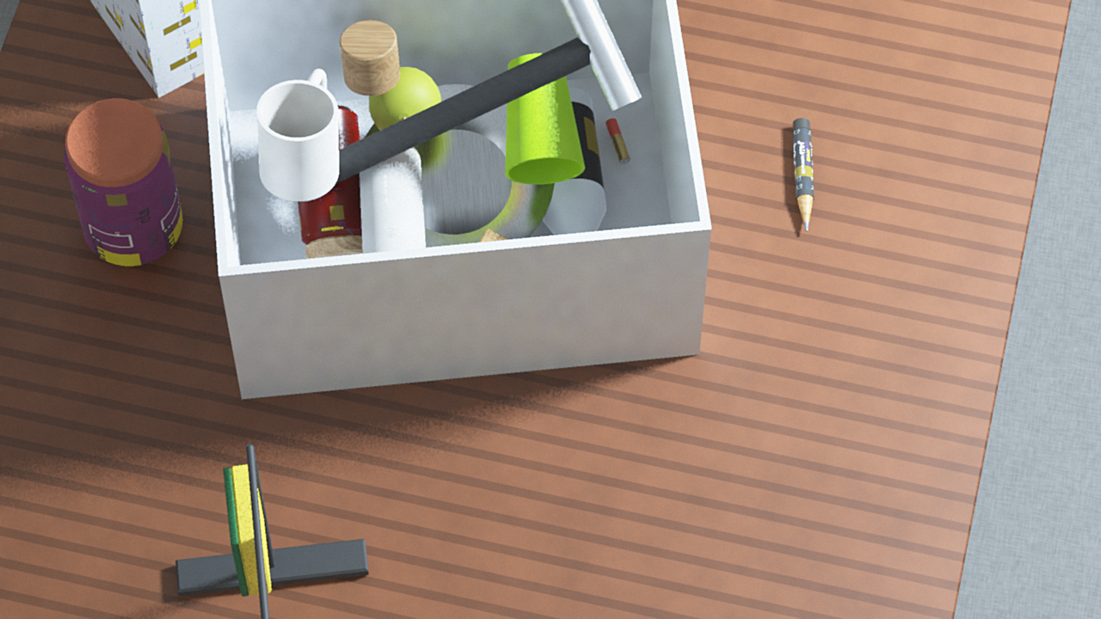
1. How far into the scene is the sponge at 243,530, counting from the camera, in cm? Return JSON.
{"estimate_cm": 245}
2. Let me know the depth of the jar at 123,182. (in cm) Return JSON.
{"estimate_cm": 269}
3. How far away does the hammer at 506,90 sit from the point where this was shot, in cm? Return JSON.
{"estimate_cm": 265}
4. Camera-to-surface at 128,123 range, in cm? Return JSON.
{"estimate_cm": 271}
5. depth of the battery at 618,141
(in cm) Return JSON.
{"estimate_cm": 286}
